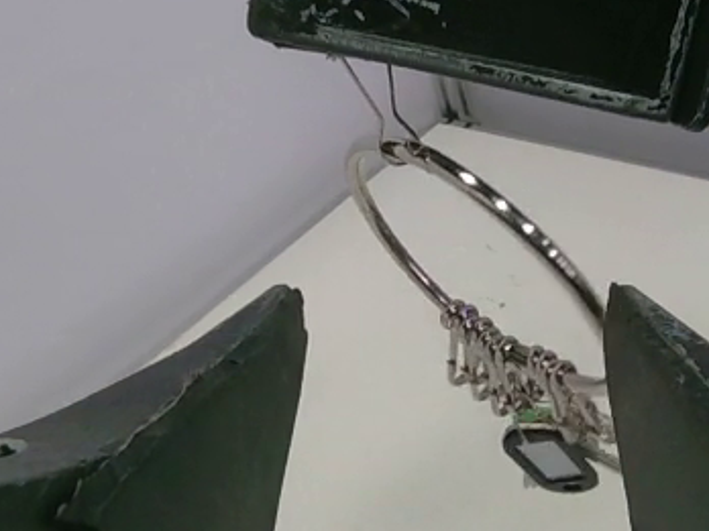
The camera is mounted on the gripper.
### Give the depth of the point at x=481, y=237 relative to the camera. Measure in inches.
29.8 inches

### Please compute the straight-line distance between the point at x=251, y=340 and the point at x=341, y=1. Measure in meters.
0.070 meters

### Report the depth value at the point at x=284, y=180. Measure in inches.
33.9 inches

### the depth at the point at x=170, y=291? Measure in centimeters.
80.3 centimeters

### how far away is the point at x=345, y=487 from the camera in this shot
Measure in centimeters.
58.8 centimeters

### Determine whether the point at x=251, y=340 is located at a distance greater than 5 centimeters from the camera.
yes

